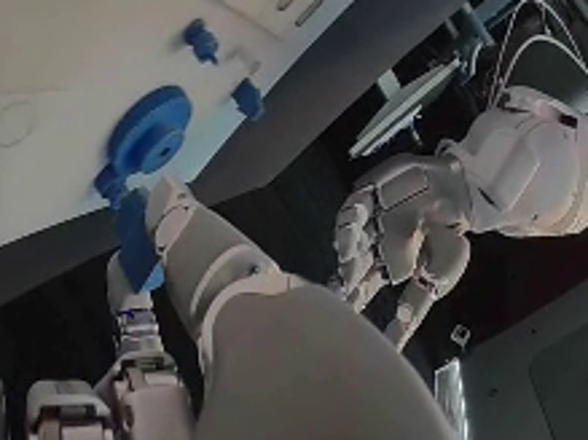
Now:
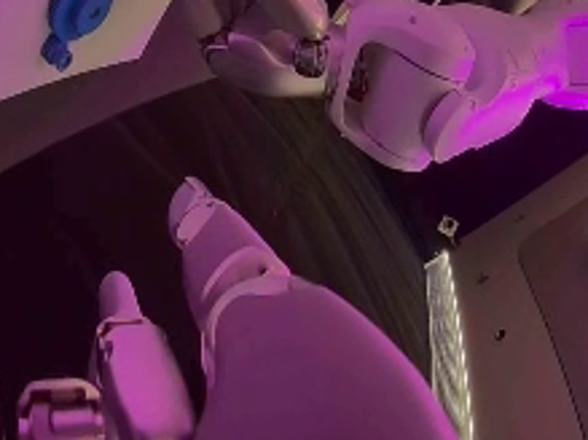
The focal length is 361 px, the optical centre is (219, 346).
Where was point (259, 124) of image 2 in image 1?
[286, 226]
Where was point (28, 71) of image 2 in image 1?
[74, 201]
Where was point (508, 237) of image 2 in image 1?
[520, 351]
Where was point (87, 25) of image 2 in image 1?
[153, 162]
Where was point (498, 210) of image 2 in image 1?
[510, 323]
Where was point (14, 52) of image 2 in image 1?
[62, 182]
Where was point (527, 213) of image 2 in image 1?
[540, 327]
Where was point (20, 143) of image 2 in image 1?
[55, 262]
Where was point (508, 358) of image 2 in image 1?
out of view
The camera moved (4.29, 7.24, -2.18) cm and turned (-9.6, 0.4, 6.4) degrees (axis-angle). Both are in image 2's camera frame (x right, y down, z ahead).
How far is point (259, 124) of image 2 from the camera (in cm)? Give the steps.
Match in image 1: (286, 226)
Lens distortion: too large to triangulate
Estimated depth ≈ 135.5 cm
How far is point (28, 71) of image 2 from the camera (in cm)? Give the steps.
Match in image 1: (74, 201)
Lens distortion: too large to triangulate
Estimated depth ≈ 23.6 cm
